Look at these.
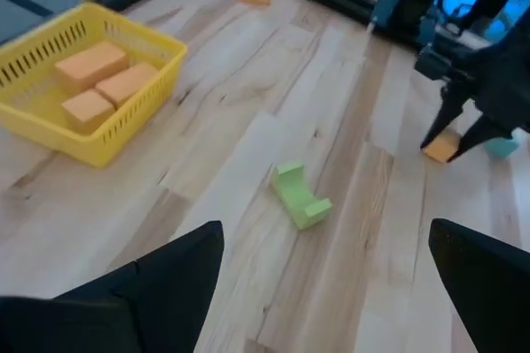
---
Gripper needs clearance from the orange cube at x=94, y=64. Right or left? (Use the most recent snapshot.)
right
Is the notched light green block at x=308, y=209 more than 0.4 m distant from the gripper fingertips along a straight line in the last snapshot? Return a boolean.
false
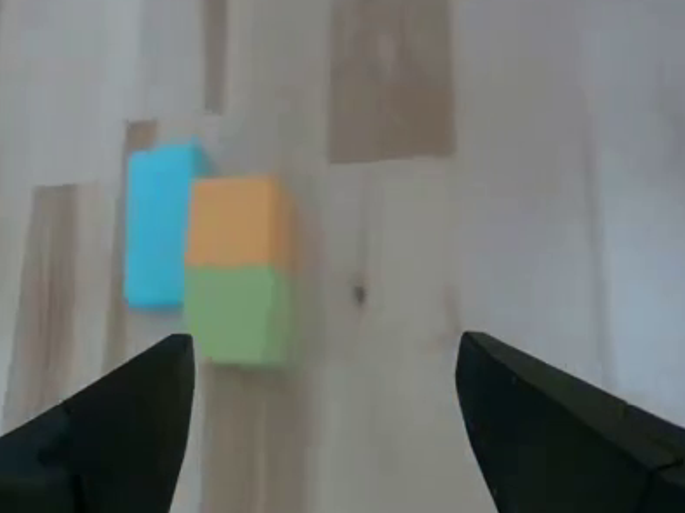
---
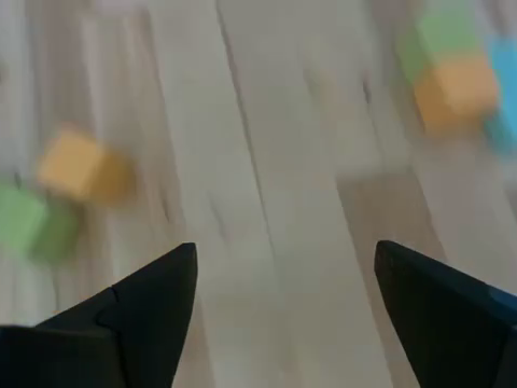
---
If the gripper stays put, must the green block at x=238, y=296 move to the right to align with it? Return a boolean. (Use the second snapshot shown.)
true
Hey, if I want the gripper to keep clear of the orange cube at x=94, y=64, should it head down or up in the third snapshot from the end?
down
